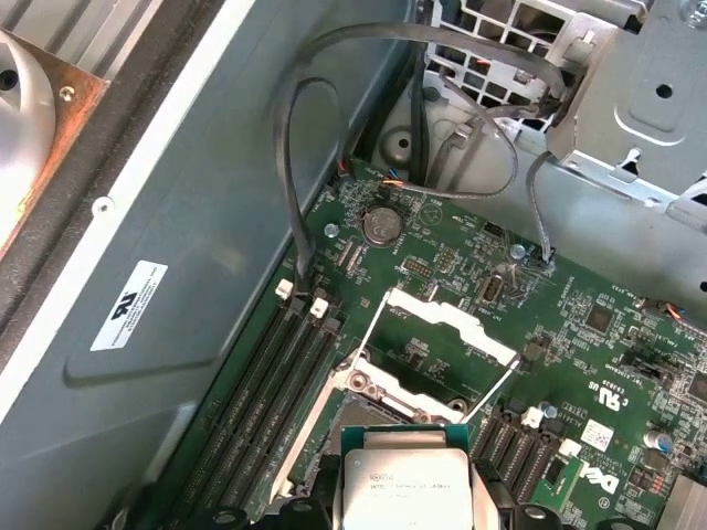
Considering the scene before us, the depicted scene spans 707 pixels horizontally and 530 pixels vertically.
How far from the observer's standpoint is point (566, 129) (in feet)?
0.554

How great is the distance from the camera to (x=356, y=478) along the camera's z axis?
0.486 ft

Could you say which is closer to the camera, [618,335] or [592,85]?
[592,85]

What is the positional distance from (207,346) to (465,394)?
5.13 inches

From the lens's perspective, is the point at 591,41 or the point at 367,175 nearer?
the point at 591,41

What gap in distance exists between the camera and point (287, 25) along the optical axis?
137mm

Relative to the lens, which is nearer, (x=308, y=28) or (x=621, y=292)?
(x=308, y=28)

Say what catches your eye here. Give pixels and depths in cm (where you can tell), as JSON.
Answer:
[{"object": "cpu cover", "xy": [446, 315]}, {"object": "metal drive cage", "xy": [619, 98], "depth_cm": 15.8}]

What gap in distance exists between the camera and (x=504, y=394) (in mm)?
223

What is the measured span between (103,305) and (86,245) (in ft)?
0.111

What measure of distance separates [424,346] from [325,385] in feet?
0.183

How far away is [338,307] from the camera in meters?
0.235

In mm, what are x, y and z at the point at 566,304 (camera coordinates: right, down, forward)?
(110, 18, 228)

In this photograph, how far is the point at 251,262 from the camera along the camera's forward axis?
20.8 cm

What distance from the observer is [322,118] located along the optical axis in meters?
0.202

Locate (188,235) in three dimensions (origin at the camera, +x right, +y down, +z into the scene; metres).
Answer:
(-0.054, -0.011, 0.144)

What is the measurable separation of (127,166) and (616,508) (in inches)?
9.97

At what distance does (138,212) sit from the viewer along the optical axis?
0.115m
